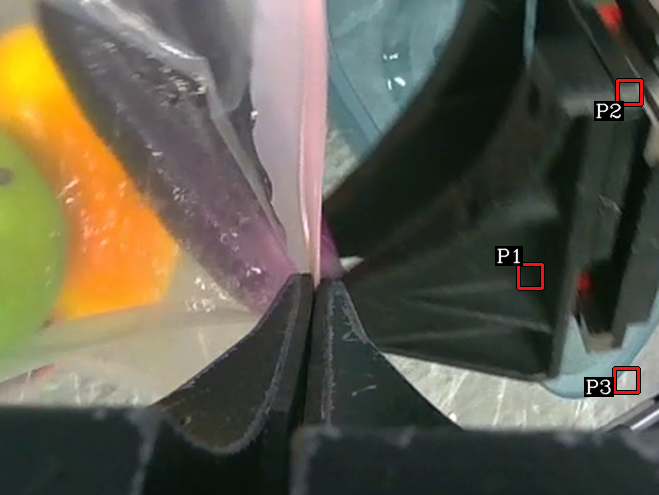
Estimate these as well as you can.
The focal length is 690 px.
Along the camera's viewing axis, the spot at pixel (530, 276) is 18.0 cm out.
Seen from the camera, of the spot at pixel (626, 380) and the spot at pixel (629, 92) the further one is the spot at pixel (626, 380).
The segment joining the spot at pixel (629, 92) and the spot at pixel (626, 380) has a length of 54.4 cm.
